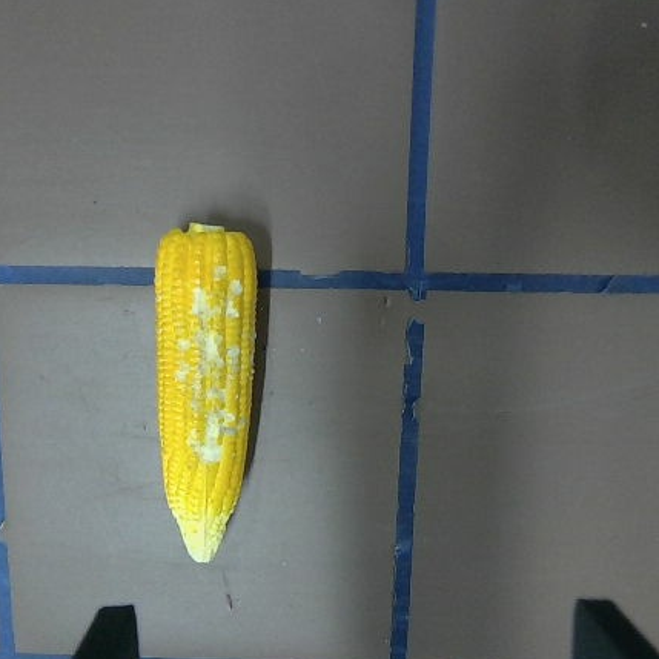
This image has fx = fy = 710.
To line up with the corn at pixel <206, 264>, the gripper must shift left.
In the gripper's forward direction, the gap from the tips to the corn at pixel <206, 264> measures 19.3 centimeters.
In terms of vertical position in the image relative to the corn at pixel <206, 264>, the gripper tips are further down.
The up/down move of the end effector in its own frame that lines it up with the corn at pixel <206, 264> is 8.5 centimeters up.
